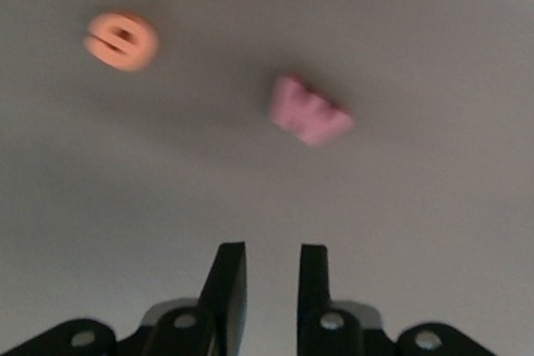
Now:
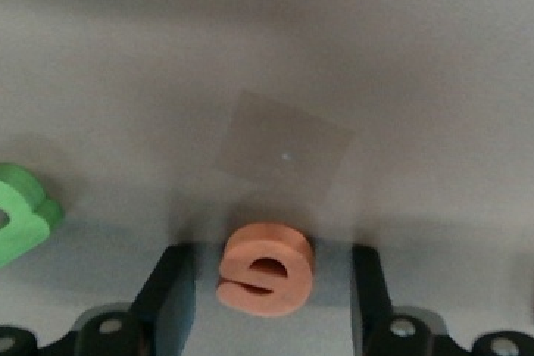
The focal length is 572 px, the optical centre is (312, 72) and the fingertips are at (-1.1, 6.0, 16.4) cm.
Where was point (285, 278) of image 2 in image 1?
[134, 46]
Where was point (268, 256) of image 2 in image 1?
[125, 29]
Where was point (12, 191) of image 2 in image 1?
out of view
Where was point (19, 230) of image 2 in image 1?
out of view
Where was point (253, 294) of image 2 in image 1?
[112, 51]
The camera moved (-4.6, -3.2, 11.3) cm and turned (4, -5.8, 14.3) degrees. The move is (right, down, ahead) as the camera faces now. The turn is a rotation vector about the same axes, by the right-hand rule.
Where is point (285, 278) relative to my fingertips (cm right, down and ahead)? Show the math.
Match in image 1: (134, 46)
Lens distortion: small
With the camera's turn undone = (134, 46) rotated by (-4, 5.8, -14.3) degrees = (199, 122)
Disparity in y = 122 - 278 = -156 px
Pixels from centre = 122 - 72 = 50 px
Depth = (focal length × move down - pixels from centre × move ahead) / disparity = (572 × (-3.2) - 50 × 11.3) / (-156) = (-1830.4 - 565) / (-156) = -2395.4 / (-156) = 15.4 cm
Right of the camera = (x - centre x) × depth / focal length = (285 - 312) × 15.4 / 572 = -0.7 cm
Down from the camera = (y - centre y) × depth / focal length = (278 - 72) × 15.4 / 572 = 5.5 cm
From the fingertips = (right, down, depth) - fingertips = (-0.7, 5.5, 15.4) - (-1.1, 6.0, 16.4) = (0.4, -0.5, -1.0) cm
Would the fingertips close on that exact spot? yes
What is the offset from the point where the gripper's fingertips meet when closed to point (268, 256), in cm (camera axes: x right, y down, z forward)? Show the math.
Match in image 1: (125, 29)
Lens distortion: small
With the camera's turn undone = (125, 29) rotated by (-4, 5.8, -14.3) degrees = (187, 108)
Disparity in y = 108 - 256 = -148 px
Pixels from centre = 108 - 72 = 36 px
Depth = (focal length × move down - pixels from centre × move ahead) / disparity = (572 × (-3.2) - 36 × 11.3) / (-148) = (-1830.4 - 406.8) / (-148) = -2237.2 / (-148) = 15.1 cm
Right of the camera = (x - centre x) × depth / focal length = (268 - 312) × 15.1 / 572 = -1.2 cm
Down from the camera = (y - centre y) × depth / focal length = (256 - 72) × 15.1 / 572 = 4.9 cm
From the fingertips = (right, down, depth) - fingertips = (-1.2, 4.9, 15.1) - (-1.1, 6.0, 16.4) = (-0.1, -1.1, -1.3) cm
Would the fingertips close on that exact spot? maybe
